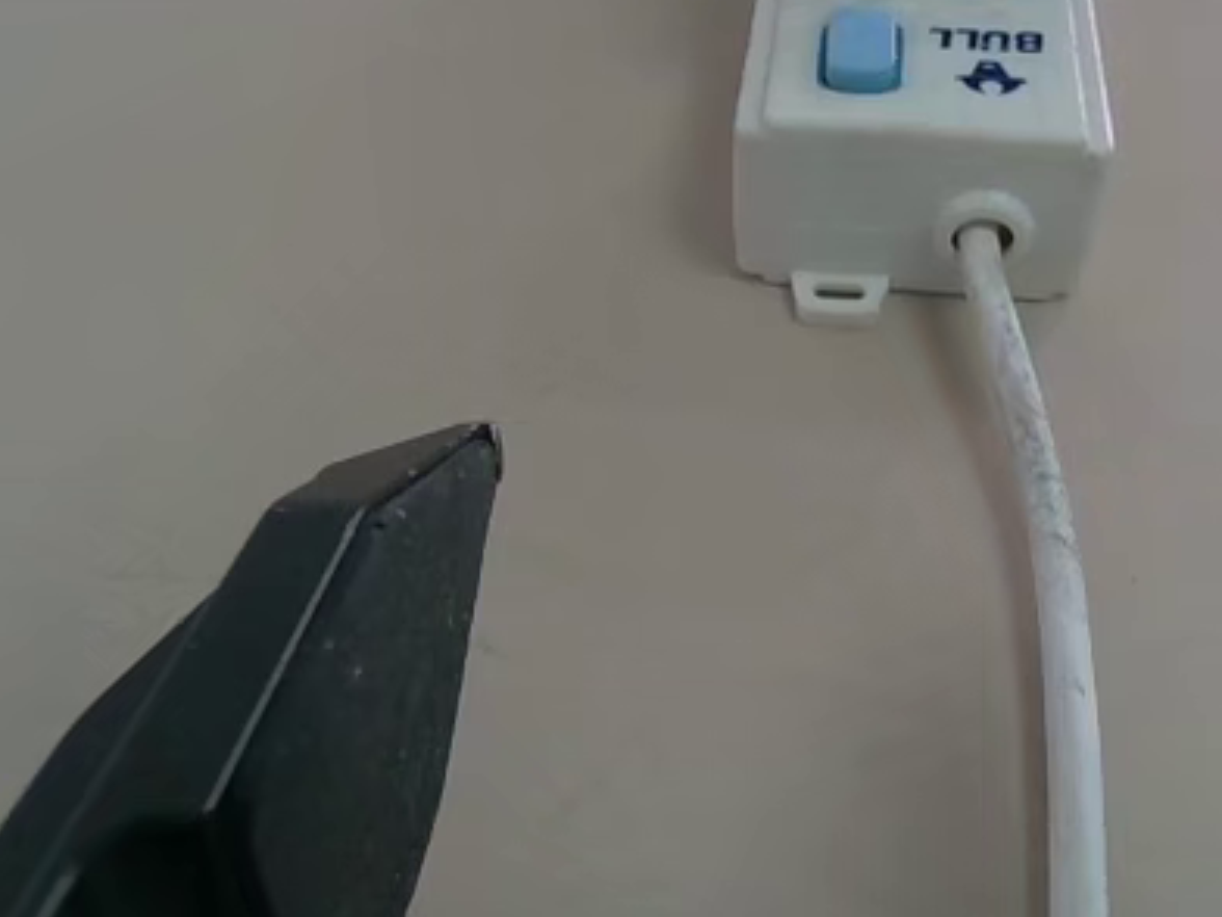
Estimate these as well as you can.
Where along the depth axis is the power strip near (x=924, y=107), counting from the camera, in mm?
182 mm.
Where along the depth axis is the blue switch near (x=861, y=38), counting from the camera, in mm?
186 mm.
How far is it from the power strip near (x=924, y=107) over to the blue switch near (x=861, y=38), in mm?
The distance is about 15 mm.
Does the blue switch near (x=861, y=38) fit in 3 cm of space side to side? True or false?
true
